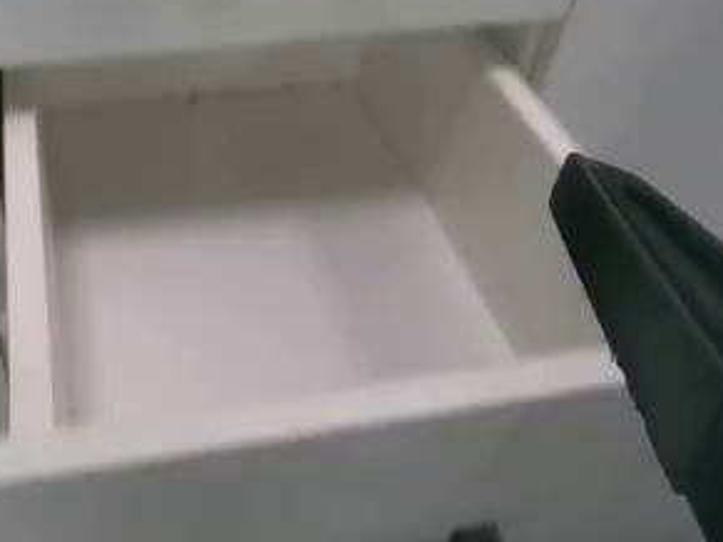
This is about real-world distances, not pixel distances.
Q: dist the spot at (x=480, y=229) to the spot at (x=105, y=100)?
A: 32 centimetres
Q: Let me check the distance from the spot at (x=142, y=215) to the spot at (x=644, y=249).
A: 49 centimetres
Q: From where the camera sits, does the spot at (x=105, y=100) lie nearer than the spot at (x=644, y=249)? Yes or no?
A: no
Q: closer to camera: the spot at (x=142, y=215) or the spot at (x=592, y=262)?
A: the spot at (x=592, y=262)
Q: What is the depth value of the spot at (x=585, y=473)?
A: 40 centimetres
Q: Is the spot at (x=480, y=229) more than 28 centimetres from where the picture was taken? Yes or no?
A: yes
